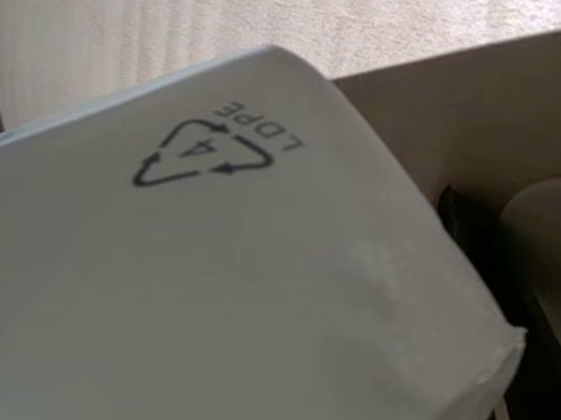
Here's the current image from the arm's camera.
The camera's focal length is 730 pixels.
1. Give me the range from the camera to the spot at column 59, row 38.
That's 0.22 meters.
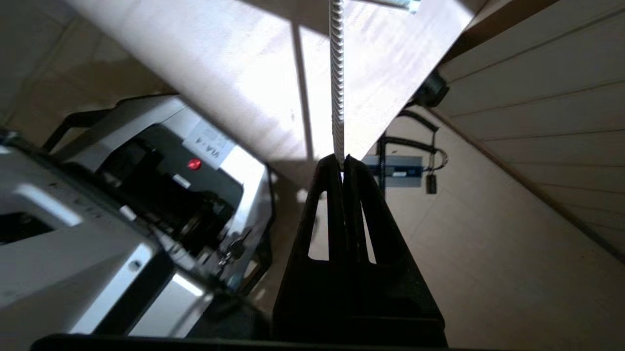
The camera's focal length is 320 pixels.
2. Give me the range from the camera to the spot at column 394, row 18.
That's 0.27 meters.
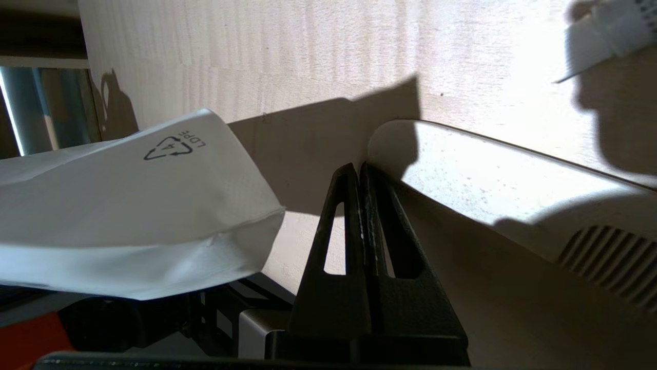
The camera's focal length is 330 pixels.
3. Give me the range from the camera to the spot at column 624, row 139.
That's 0.07 meters.
